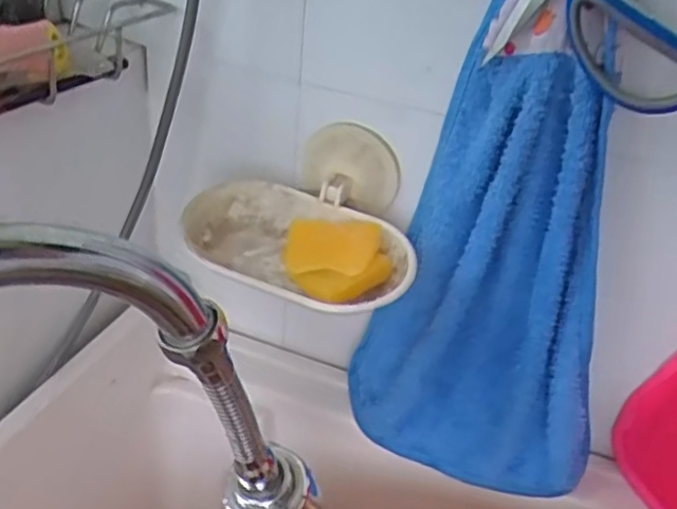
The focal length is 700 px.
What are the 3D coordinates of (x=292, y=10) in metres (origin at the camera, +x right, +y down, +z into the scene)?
(-0.029, -0.154, 0.443)

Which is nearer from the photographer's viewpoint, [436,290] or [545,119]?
[545,119]

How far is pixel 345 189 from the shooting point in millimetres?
451

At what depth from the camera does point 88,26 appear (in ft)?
1.656

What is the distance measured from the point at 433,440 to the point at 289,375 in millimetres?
126

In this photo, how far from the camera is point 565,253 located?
0.415m

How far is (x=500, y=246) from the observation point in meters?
0.431

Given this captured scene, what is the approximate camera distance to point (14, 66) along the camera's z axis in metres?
0.379

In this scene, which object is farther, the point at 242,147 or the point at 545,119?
the point at 242,147

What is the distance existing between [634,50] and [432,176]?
0.446 feet

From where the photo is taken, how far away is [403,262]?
42.6 cm

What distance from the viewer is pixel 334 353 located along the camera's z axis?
57.5 centimetres

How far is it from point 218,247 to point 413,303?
14.7cm

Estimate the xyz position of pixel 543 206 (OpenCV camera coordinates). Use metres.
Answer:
(0.121, -0.028, 0.416)

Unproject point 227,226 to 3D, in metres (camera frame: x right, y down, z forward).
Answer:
(-0.071, -0.018, 0.451)

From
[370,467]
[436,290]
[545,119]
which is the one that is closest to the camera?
[545,119]

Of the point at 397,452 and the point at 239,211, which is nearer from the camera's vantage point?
the point at 239,211

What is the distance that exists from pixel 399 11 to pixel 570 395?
0.875 feet

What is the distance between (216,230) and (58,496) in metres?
0.302

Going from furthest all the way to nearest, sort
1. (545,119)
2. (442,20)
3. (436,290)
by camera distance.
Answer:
(436,290)
(545,119)
(442,20)

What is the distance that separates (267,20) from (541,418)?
1.052ft

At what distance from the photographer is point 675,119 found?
36.0cm

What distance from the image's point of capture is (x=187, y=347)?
9.57 inches
